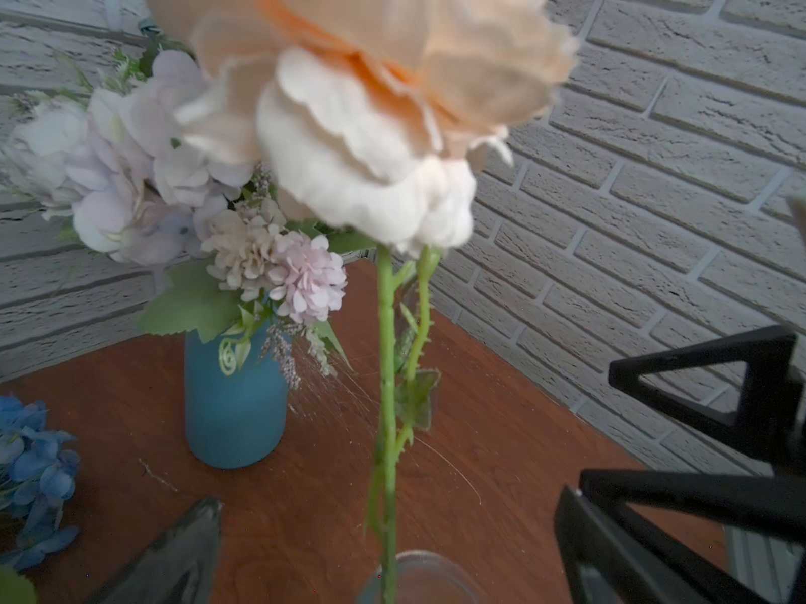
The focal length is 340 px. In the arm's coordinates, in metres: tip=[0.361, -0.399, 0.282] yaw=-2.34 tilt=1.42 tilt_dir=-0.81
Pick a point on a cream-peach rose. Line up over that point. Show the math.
Cream-peach rose: at (375, 131)
Where the gripper would land: below the picture
Error right in the picture ~ -0.022 m
Error up in the picture ~ 0.012 m
Picture right, in the arm's axes = (cos(yaw), sin(yaw)) = (cos(-2.34), sin(-2.34)) = (-0.696, -0.718)
Picture up, in the arm's axes = (-sin(yaw), cos(yaw)) = (0.718, -0.696)
Move = error right * picture right + error up * picture up = -0.022 * (-0.696, -0.718) + 0.012 * (0.718, -0.696) = (0.024, 0.007) m
Target = tip + move = (0.361, -0.399) + (0.024, 0.007) = (0.385, -0.392) m
Distance to move = sqrt(0.024**2 + 0.007**2) = 0.025 m
Already lined up (within 0.02 m)? 0.025 >= 0.02, so no
